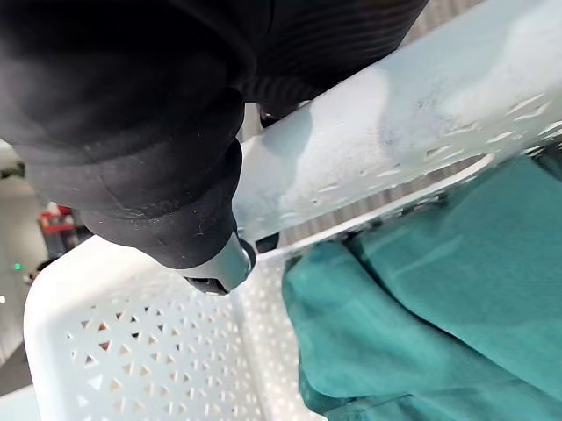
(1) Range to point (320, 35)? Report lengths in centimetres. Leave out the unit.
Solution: 6.6
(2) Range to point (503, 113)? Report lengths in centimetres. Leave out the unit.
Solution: 7.6
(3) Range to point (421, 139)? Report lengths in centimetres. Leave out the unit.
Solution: 8.1
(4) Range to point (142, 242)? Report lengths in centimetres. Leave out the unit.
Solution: 6.6
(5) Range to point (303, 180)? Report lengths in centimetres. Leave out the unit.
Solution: 9.3
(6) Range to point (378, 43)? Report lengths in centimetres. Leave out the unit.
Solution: 7.3
